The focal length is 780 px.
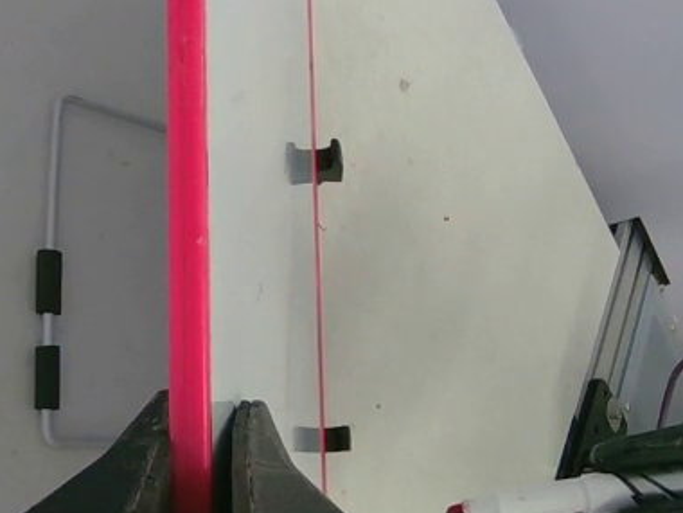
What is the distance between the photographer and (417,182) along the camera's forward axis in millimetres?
535

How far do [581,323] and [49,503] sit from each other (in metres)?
0.660

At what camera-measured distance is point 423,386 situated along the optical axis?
0.503 meters

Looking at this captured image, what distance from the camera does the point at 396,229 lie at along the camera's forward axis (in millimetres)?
507

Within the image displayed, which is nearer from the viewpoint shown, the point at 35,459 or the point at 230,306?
the point at 230,306

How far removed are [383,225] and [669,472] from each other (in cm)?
32.3

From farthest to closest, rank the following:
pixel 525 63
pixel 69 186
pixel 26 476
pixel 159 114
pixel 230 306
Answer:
pixel 525 63
pixel 159 114
pixel 69 186
pixel 26 476
pixel 230 306

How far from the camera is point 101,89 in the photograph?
35.0 cm

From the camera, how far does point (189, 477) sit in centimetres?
10.5

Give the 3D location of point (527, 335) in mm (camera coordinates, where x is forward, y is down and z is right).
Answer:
(622, 62, 141)

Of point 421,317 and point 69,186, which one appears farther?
point 421,317

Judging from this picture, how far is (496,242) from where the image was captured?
1.989 ft

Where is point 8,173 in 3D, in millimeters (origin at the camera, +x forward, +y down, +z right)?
(306, -34, -136)

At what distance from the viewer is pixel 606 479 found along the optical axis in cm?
19.1

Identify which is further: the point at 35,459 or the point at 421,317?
the point at 421,317

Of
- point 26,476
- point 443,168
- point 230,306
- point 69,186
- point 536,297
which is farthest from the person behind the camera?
point 536,297

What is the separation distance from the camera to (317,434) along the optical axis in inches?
16.46

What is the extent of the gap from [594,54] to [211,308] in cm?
70.4

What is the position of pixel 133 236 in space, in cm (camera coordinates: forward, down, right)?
(34.8, -0.9, -9.5)

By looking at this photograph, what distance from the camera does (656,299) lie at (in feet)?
2.765

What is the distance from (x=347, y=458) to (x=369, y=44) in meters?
0.262

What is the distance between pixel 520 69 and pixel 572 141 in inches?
6.10

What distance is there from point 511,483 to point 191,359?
0.505m
